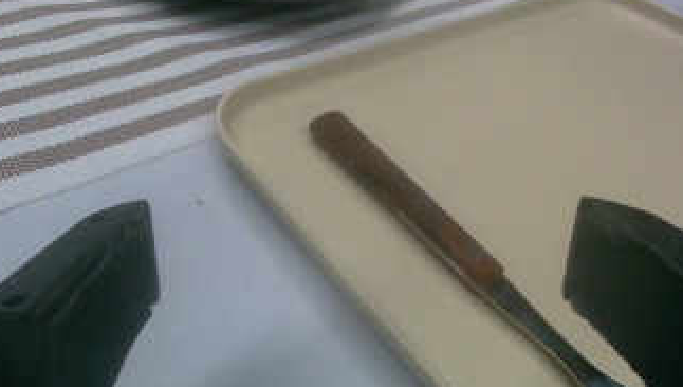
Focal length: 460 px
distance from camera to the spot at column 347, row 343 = 14.6 centimeters.
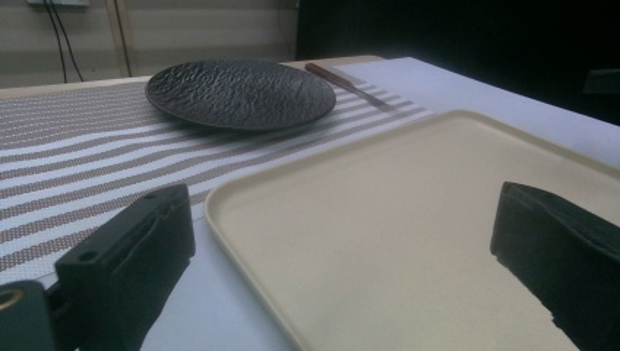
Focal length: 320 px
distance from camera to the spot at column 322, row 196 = 24.9 centimeters.
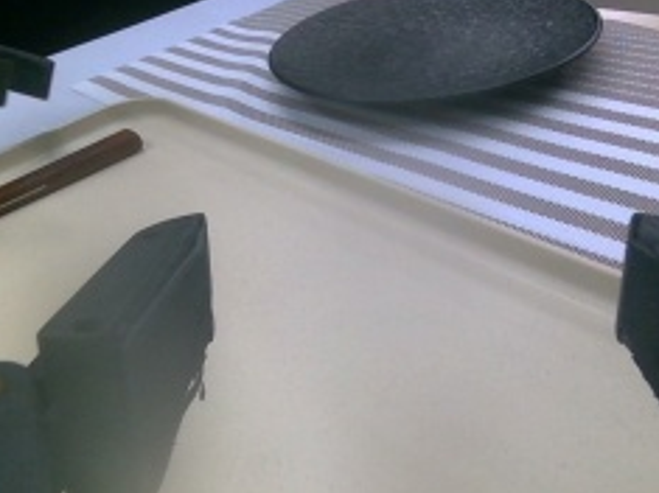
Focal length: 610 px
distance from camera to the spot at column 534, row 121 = 30.8 centimeters.
